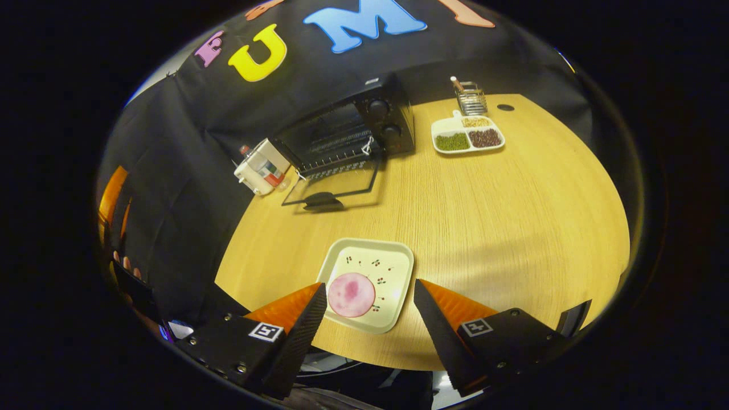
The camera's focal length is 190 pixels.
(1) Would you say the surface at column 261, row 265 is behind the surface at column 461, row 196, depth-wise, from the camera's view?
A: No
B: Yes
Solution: B
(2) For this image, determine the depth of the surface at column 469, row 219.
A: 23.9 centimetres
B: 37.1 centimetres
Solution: A
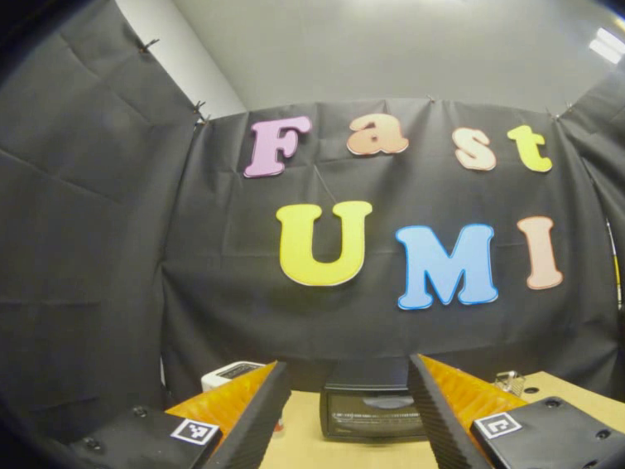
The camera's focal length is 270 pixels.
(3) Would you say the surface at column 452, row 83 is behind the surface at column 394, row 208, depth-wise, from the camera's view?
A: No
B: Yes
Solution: B
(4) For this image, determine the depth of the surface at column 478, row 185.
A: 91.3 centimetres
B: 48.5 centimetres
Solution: A
